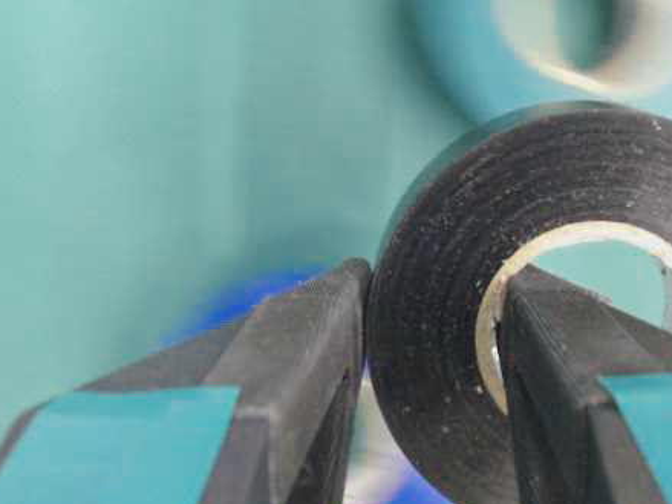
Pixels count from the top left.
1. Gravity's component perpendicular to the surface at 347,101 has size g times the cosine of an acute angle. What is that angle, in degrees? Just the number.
0
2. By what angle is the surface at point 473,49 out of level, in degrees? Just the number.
3
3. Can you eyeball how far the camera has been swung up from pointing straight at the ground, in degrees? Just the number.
5
